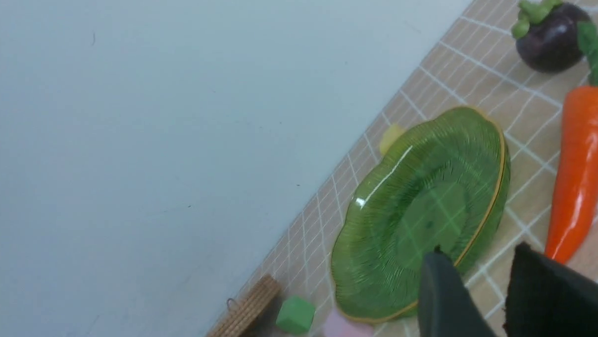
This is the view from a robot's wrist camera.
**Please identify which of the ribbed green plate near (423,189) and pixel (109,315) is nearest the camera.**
the ribbed green plate near (423,189)

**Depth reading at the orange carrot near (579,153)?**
31.5 cm

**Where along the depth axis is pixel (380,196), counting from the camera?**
55.6 cm

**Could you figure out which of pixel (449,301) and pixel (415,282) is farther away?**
pixel (415,282)

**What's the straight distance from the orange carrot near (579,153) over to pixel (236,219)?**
66.6 cm

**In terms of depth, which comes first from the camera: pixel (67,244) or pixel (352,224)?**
pixel (352,224)

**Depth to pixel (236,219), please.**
88.8 cm

